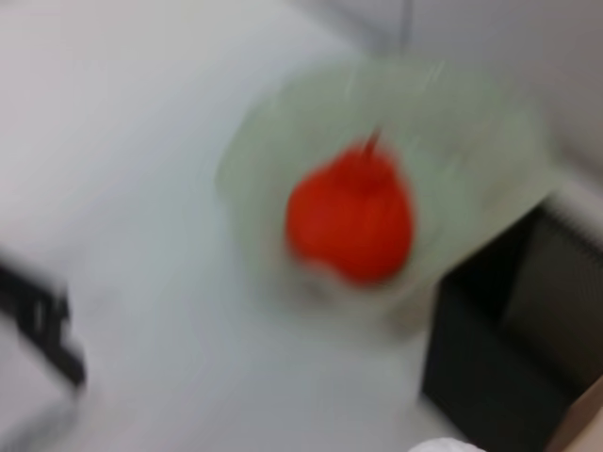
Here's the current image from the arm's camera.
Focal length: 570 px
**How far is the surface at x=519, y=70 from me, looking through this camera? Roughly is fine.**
43 cm

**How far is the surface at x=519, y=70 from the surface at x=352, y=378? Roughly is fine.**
26 cm

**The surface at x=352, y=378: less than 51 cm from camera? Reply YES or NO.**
YES

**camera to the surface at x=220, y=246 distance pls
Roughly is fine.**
42 cm

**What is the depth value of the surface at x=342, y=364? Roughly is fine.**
35 cm

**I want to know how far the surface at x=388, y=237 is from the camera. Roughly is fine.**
35 cm

